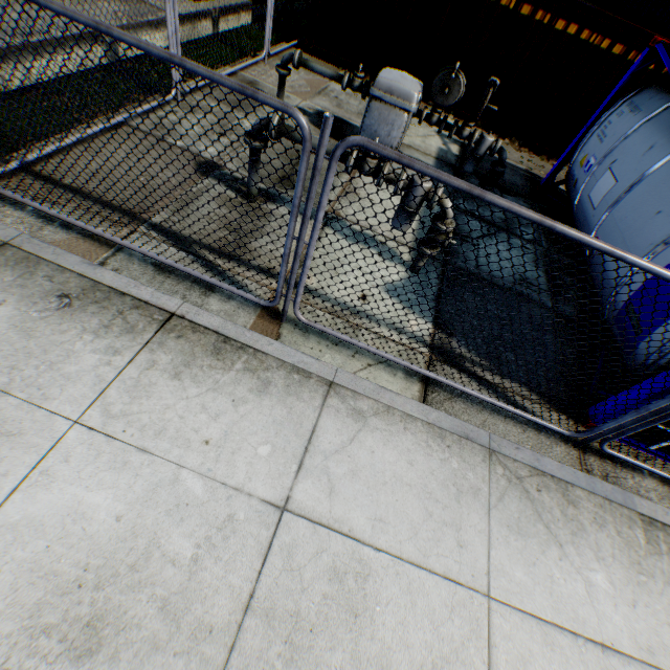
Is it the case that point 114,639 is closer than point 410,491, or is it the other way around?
point 114,639

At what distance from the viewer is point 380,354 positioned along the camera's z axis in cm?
380

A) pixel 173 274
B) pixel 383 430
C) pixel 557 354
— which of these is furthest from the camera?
pixel 557 354

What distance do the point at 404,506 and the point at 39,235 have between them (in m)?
4.82

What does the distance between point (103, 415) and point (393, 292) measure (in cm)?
361

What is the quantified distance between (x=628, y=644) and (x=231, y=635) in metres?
3.33

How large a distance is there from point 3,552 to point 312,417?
234 cm

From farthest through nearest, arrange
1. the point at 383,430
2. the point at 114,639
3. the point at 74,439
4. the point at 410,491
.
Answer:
the point at 383,430
the point at 410,491
the point at 74,439
the point at 114,639

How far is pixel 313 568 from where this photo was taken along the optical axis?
8.54ft

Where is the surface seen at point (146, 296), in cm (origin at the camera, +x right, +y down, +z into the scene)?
(-205, -42, 364)

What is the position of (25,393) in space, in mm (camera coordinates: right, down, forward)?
(-2577, 484, 2791)

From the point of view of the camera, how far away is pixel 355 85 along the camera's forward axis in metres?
6.50

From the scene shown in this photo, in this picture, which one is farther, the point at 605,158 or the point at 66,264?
the point at 605,158

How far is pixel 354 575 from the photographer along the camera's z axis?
104 inches

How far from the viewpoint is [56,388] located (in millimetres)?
2871

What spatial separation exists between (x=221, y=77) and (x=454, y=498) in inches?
155

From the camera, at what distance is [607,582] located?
3.14m

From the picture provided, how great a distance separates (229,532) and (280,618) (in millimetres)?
679

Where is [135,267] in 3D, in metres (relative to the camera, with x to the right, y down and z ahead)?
(-2.28, -0.77, 3.83)

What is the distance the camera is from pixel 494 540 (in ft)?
10.1

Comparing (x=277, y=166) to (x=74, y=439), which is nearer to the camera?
(x=74, y=439)

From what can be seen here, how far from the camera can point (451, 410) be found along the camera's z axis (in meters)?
3.81

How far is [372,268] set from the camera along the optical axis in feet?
16.2
